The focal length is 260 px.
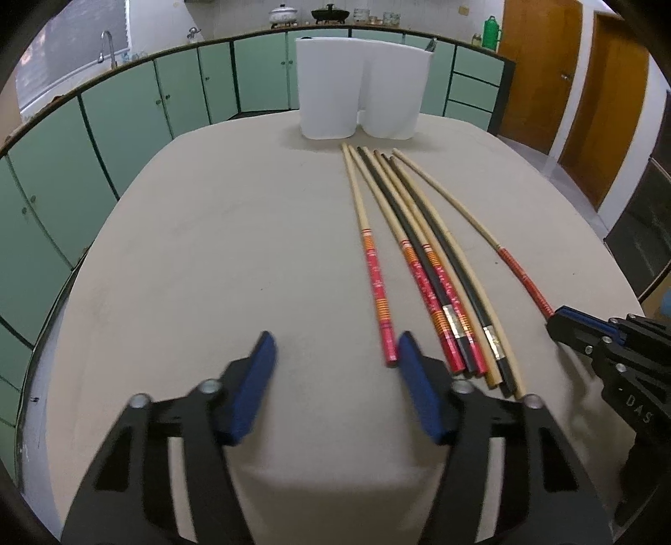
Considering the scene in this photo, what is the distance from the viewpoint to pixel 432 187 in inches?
8.32

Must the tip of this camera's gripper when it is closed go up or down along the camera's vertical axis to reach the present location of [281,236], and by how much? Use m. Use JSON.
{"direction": "up", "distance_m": 0.060}

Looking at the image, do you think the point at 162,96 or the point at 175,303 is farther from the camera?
the point at 162,96

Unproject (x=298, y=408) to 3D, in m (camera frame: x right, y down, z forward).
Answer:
(-0.017, 0.059, 0.102)

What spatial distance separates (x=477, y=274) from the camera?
5.93 inches

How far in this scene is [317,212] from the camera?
0.600 ft

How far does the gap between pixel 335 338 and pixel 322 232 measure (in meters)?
0.075

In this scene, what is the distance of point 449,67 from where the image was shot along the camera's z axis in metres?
1.225

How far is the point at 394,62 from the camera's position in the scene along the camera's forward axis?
0.193 m

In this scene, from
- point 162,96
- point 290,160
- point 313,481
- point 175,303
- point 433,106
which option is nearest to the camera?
point 313,481

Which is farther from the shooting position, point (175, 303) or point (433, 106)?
point (433, 106)

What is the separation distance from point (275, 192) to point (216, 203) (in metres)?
0.051

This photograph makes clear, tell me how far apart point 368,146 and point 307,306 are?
8.09 inches

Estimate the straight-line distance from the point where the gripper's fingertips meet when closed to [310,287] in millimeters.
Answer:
34

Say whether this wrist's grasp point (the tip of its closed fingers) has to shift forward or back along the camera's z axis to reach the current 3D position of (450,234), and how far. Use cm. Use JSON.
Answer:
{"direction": "forward", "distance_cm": 3.5}

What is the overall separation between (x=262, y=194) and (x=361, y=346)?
144mm

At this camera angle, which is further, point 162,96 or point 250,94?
point 250,94

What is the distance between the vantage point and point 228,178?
0.216m

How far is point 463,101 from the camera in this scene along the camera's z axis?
4.595 feet

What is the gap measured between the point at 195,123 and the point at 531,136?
3.013 metres

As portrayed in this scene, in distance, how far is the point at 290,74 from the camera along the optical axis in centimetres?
150.3

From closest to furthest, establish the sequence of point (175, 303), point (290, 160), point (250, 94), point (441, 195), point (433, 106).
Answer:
point (175, 303), point (441, 195), point (290, 160), point (433, 106), point (250, 94)

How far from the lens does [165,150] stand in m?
0.284

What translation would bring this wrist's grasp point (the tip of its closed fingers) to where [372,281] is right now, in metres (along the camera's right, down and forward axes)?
(0.020, -0.031, 0.012)

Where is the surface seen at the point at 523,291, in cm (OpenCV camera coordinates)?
(12.7, 1.1, 14.3)

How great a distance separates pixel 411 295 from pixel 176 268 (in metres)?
0.150

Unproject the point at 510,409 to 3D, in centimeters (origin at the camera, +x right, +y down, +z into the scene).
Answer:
(5.9, 4.6, 6.4)
